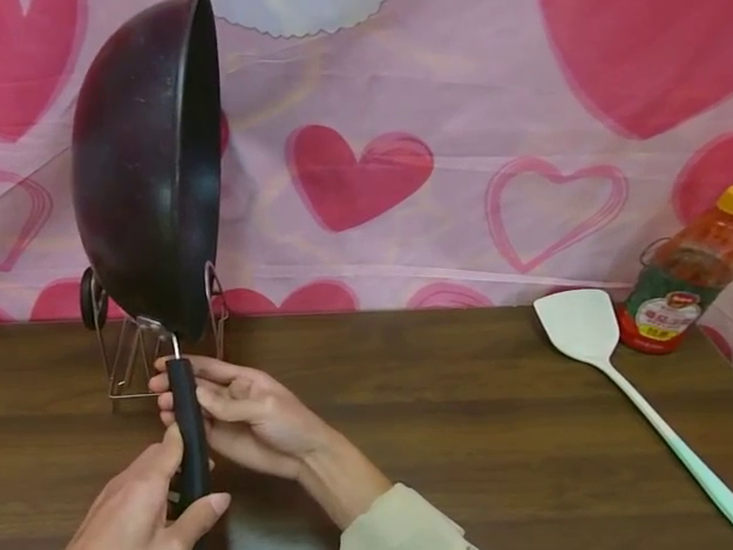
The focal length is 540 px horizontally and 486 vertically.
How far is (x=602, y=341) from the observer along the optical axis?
26.28 inches

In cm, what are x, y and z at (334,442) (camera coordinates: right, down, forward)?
(-2.4, 14.1, 40.2)

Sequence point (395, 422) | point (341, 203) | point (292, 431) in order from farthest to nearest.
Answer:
point (341, 203)
point (395, 422)
point (292, 431)

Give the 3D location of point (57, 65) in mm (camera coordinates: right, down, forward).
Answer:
(-273, -208, 466)

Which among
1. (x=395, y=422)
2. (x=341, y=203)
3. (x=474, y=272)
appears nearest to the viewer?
(x=395, y=422)

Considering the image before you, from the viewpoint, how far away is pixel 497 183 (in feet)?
2.05

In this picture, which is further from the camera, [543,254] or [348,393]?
[543,254]

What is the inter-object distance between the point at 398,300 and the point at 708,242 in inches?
12.64

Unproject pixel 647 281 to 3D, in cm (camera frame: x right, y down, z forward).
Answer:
(30.4, 1.0, 65.1)

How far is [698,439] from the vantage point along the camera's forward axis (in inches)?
22.79

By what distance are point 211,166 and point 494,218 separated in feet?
1.06

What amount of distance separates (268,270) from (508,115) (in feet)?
1.04

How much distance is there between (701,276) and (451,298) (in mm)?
256

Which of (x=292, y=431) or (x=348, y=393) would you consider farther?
(x=348, y=393)

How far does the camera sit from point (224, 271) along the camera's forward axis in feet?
2.17

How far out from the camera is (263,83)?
0.55 meters

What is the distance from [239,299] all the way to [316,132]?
0.24 metres

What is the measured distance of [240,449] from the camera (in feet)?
1.33

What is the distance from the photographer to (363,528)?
358mm

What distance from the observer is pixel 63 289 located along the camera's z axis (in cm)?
63.7

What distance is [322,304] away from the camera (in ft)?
2.27

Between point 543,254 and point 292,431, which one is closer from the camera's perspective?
point 292,431

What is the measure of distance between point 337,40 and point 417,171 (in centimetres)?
16.9
